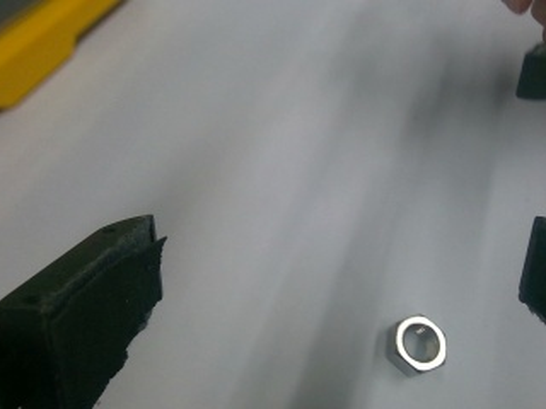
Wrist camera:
- Depth estimate for the counter near 287,154, please.
- 8.0 inches
- What's the distance to the nut near 417,346 from the camera position?
- 5.9 inches
- What distance separates the point at 31,161 from the camera?
- 7.7 inches
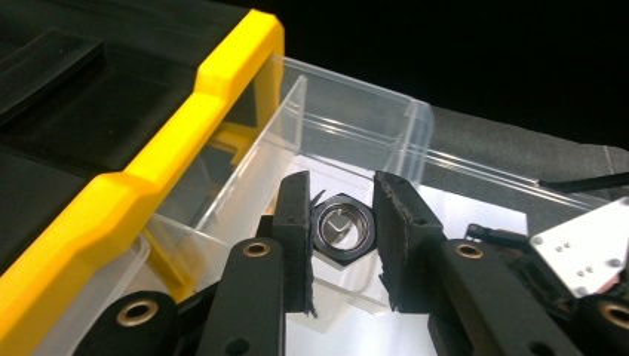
- Depth estimate for the point at 48,152, please.
- 4.6 inches
- What's the distance to the point at 261,177 from the camera position?
- 7.3 inches
- What distance separates the point at 58,295 from the camera?
- 3.7 inches
